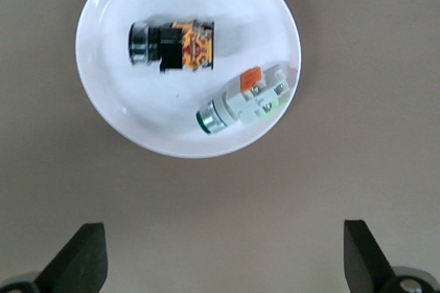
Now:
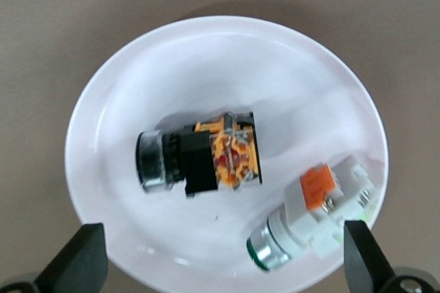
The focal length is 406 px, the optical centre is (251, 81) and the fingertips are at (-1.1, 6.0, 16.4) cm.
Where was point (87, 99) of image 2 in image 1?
out of view
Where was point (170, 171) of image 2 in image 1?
[151, 52]
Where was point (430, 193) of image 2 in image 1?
[327, 99]
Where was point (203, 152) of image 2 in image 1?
[175, 45]
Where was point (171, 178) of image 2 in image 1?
[151, 57]
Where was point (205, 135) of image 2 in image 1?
[178, 31]
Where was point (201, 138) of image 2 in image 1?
[175, 34]
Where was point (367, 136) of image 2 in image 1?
[290, 52]
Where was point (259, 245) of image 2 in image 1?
[205, 115]
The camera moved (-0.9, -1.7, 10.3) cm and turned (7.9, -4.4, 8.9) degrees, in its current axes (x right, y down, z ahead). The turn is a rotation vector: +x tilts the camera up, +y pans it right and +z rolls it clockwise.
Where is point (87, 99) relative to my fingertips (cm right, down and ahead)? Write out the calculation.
Match in image 1: out of view, so can't triangulate
Depth by eye ≈ 22.2 cm
Right of the camera = (x - centre x) · depth / focal length = (87 - 251) · 22.2 / 406 = -9.0 cm
Down from the camera = (y - centre y) · depth / focal length = (99 - 81) · 22.2 / 406 = 1.0 cm
From the fingertips = (right, down, depth) - fingertips = (-9.0, 1.0, 22.2) - (-1.1, 6.0, 16.4) = (-7.9, -5.0, 5.8) cm
Is that point where the fingertips would close? no
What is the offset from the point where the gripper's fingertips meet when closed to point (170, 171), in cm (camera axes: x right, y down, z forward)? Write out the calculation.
Match in image 1: (151, 52)
Lens distortion: small
Without the rotation = (151, 52) rotated by (-7.9, 4.4, -8.9) degrees = (184, 121)
Disparity in y = 121 - 171 = -50 px
Pixels from centre = 121 - 81 = 40 px
Depth = (focal length · move down - pixels from centre · move ahead) / disparity = (406 · (-1.7) - 40 · 10.3) / (-50) = (-690.2 - 412) / (-50) = -1102.2 / (-50) = 22.0 cm
Right of the camera = (x - centre x) · depth / focal length = (170 - 251) · 22.0 / 406 = -4.4 cm
Down from the camera = (y - centre y) · depth / focal length = (171 - 81) · 22.0 / 406 = 4.9 cm
From the fingertips = (right, down, depth) - fingertips = (-4.4, 4.9, 22.0) - (-1.1, 6.0, 16.4) = (-3.3, -1.1, 5.6) cm
Is that point where the fingertips would close? no
